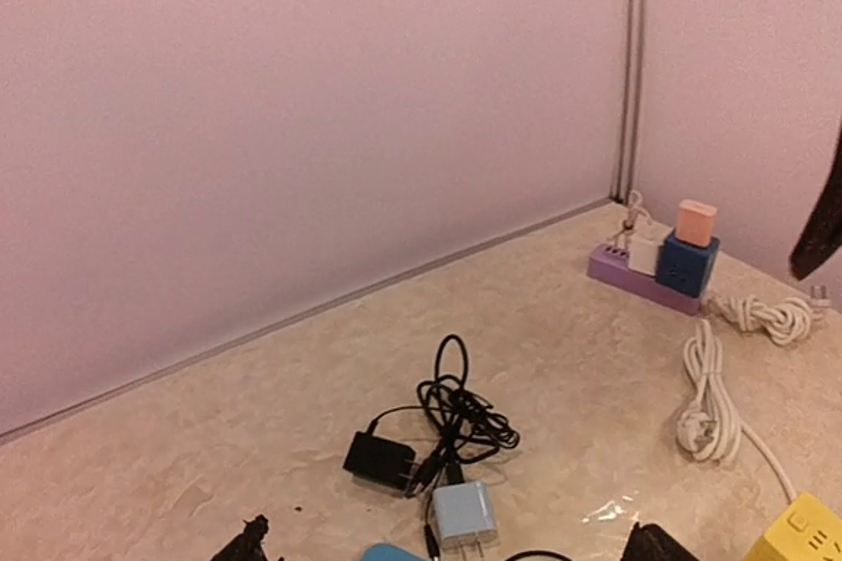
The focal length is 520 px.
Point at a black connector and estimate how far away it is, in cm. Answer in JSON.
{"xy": [375, 459], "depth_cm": 40.3}
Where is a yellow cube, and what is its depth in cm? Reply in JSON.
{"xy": [806, 550], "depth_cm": 23.5}
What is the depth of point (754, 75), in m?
0.63
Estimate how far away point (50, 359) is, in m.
0.47
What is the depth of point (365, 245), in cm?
66.7
